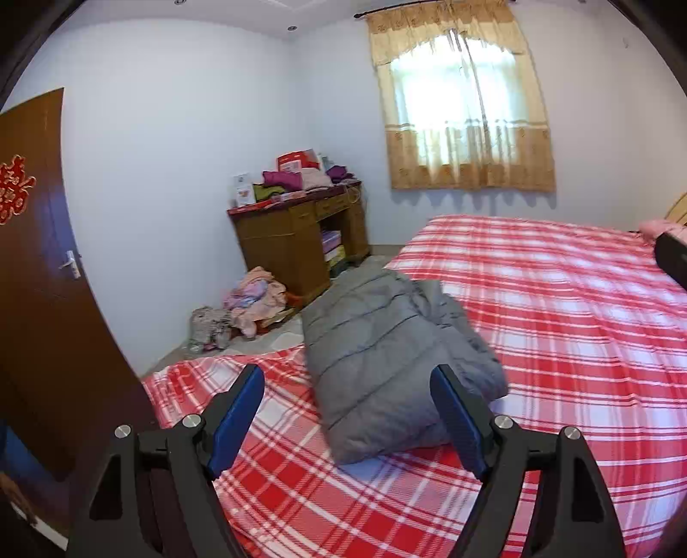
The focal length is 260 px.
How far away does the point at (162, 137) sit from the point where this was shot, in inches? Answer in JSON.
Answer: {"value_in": 43.8}
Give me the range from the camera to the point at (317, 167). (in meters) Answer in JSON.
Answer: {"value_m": 2.087}
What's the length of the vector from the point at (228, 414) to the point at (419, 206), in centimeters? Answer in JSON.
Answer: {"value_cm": 237.4}
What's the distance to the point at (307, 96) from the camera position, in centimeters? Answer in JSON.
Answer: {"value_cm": 207.3}
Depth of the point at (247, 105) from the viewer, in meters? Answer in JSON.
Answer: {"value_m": 1.617}
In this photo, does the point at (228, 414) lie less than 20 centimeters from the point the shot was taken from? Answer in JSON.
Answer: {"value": true}
